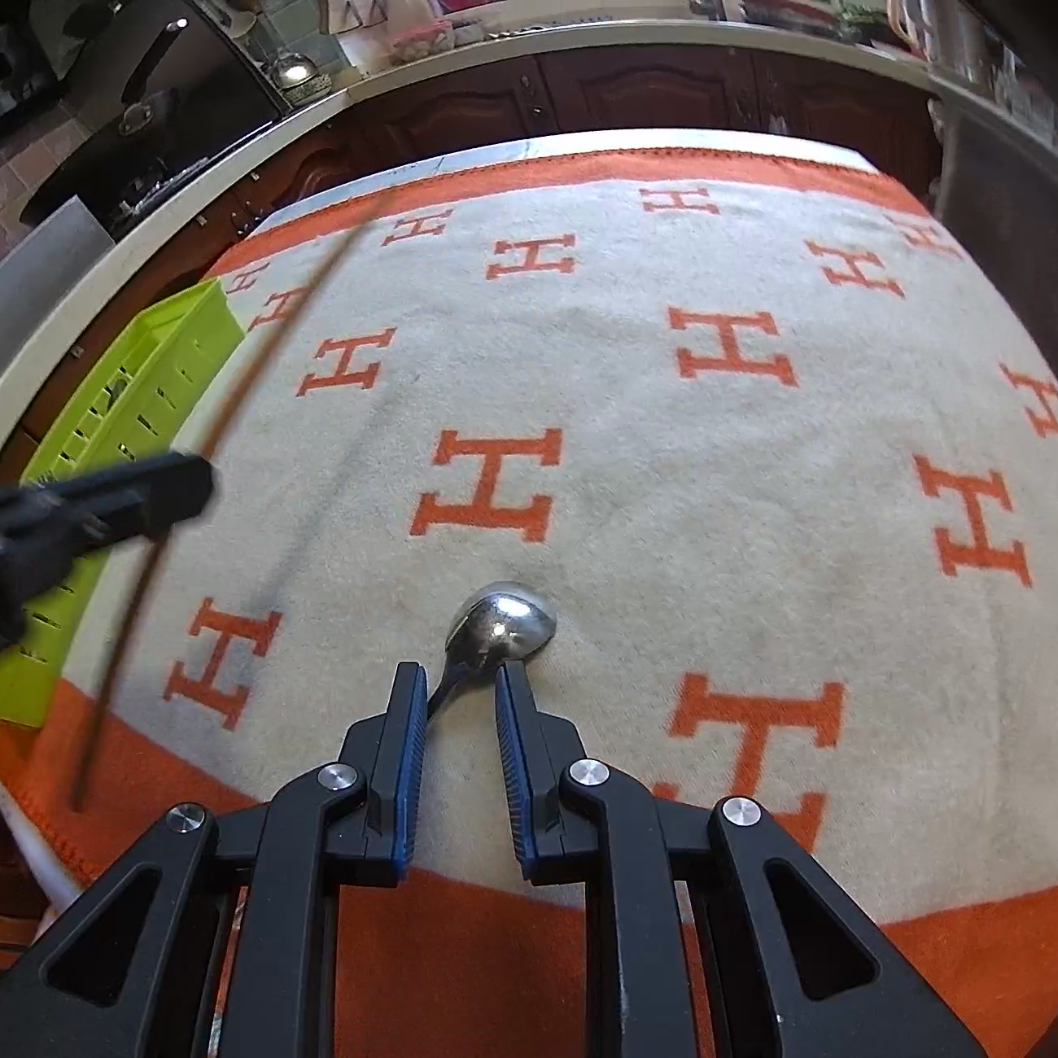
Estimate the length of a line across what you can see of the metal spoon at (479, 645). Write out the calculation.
Physical span ≈ 1.9 cm
Edges: (459, 611), (494, 668)
Span in the image = √((494 - 459)² + (668 - 611)²) = 67 px
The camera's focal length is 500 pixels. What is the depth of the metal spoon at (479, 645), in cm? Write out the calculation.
Distance = focal length · physical span / span in the image = 500 · 1.9 / 67 = 14.2 cm
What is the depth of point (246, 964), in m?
0.040
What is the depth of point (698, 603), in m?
0.121
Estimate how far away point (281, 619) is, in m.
0.165
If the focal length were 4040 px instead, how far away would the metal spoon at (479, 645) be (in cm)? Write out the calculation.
Distance = focal length · physical span / span in the image = 4040 · 1.9 / 67 = 114.6 cm
